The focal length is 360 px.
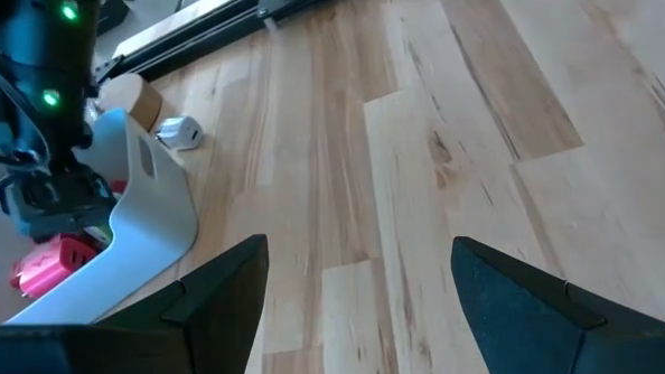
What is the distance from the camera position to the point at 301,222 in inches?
10.91

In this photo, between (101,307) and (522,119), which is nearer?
(522,119)

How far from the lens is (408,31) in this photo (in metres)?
0.344

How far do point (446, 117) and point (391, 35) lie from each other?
0.414ft

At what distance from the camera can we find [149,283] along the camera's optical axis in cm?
30.7

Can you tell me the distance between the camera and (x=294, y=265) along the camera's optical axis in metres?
0.259

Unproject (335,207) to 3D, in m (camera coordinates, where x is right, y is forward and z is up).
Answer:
(0.002, 0.271, -0.016)

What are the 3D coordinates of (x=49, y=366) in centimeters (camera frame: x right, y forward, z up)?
(-2.8, 3.5, -1.8)

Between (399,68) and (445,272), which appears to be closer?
(445,272)

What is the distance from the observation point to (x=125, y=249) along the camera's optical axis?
0.282 m

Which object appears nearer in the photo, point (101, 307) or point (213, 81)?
point (101, 307)

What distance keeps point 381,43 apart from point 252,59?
0.169 metres

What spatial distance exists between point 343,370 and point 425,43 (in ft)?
0.898

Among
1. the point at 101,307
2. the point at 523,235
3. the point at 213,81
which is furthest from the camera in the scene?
the point at 213,81

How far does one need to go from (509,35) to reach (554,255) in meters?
0.186

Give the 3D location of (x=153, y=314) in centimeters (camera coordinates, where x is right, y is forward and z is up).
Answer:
(-3.1, 6.2, -2.2)

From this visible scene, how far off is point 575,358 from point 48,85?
298 mm

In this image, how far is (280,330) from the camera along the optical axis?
0.774ft

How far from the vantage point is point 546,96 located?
0.246 m

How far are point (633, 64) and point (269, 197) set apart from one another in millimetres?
270

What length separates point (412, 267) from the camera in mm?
222

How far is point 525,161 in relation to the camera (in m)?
0.228

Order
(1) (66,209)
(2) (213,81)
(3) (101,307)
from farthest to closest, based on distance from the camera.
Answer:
1. (2) (213,81)
2. (3) (101,307)
3. (1) (66,209)
